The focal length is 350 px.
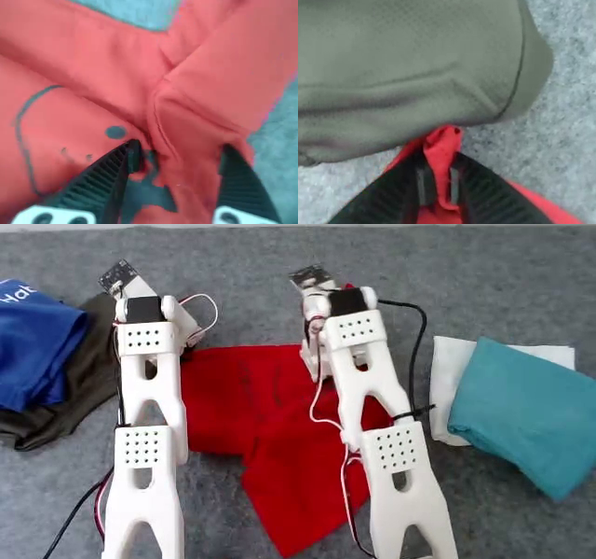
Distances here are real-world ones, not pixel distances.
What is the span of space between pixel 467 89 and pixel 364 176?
0.191ft

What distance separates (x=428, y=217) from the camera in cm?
13.5

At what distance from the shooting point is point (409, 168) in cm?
12.3

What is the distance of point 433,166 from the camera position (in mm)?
128

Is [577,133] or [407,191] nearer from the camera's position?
[407,191]

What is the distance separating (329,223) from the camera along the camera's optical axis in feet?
0.310

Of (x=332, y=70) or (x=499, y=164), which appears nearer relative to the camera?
(x=332, y=70)

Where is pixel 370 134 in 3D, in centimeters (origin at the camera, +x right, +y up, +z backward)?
(-2.6, -0.8, -12.1)

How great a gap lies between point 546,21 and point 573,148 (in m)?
0.059

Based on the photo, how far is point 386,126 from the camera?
4.75 inches

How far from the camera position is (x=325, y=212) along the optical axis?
14.4 centimetres

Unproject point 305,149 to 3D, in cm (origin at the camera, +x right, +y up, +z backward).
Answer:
(-4.7, -1.2, -11.9)

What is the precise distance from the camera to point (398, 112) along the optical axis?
0.119 meters

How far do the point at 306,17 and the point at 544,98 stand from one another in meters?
0.099

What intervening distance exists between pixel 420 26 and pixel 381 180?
52 mm

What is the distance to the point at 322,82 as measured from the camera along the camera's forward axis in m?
0.112

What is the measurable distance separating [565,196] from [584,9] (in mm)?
86

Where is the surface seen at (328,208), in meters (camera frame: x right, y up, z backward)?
(-0.048, -0.039, -0.144)

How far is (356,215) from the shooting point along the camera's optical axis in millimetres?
98

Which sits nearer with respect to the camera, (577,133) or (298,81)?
(298,81)

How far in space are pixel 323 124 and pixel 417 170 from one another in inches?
1.39
